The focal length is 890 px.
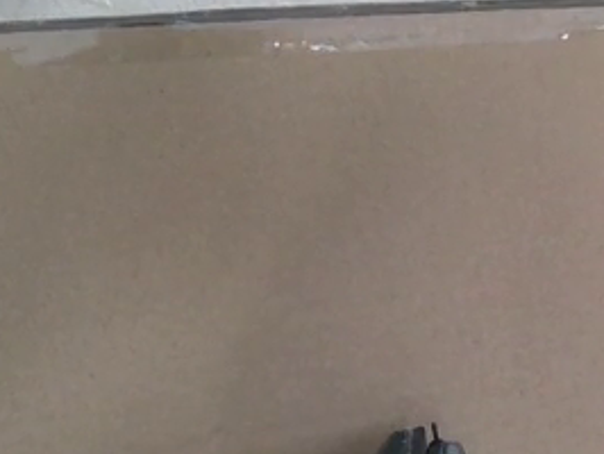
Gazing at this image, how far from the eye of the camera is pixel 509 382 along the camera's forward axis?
0.156 m

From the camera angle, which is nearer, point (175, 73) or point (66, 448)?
point (66, 448)

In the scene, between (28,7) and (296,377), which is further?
(28,7)

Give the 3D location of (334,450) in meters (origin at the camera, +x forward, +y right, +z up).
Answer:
(0.150, 0.006, -0.038)

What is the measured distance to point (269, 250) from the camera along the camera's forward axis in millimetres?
159

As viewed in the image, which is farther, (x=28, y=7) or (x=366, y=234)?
(x=28, y=7)

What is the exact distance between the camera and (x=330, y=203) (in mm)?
163

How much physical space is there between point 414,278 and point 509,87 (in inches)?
1.77

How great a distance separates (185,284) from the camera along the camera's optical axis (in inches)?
6.13

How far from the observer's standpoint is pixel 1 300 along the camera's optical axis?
15.2 centimetres

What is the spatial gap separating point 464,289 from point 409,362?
1.7 centimetres

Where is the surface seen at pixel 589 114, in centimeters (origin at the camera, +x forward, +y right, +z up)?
(17.4, 5.8, 2.3)

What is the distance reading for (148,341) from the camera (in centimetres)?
15.2

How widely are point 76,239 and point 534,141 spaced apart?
8.5 centimetres

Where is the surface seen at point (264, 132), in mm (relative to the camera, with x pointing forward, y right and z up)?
(165, -6, 17)

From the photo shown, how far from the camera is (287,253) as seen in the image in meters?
0.159

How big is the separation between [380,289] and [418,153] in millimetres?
28

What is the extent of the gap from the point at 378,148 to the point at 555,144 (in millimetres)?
36

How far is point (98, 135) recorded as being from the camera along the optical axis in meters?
0.162

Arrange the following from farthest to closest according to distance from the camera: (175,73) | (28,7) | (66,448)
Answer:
(28,7), (175,73), (66,448)

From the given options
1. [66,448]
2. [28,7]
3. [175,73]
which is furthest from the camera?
[28,7]

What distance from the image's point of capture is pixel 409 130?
0.169m

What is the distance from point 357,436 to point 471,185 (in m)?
0.052
